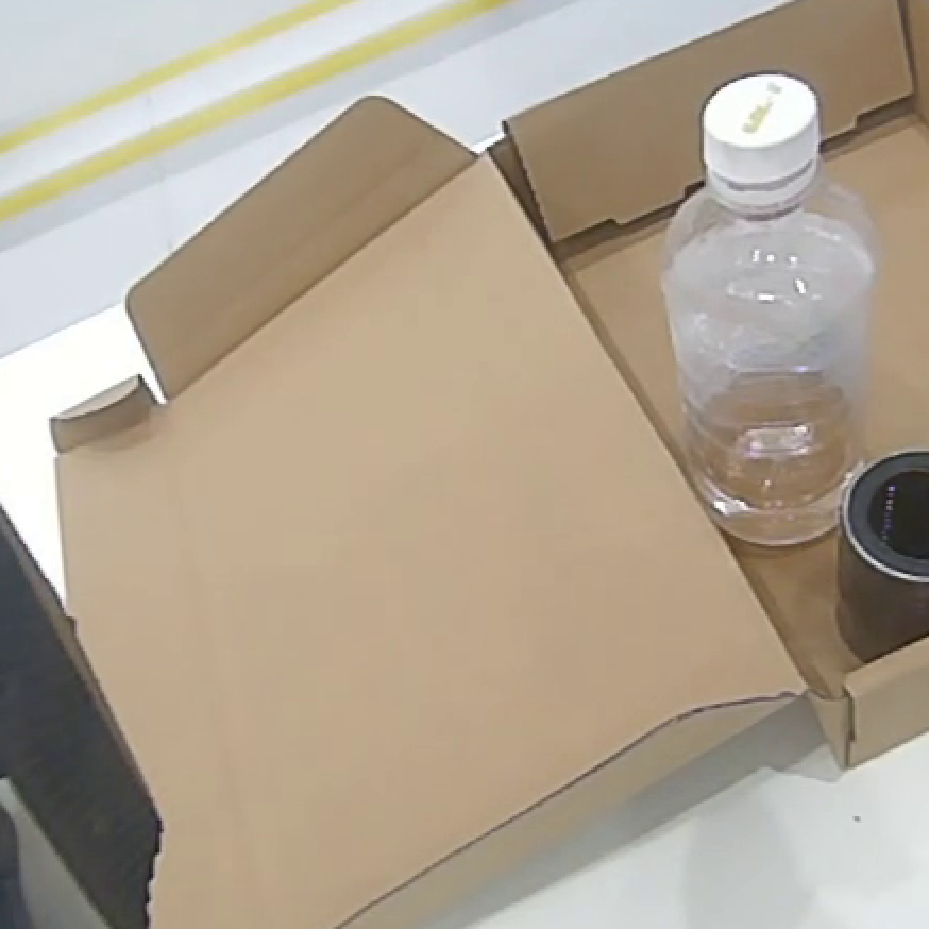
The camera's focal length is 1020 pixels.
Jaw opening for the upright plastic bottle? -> About 6.2cm across.
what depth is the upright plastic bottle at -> Maybe 30.6cm.
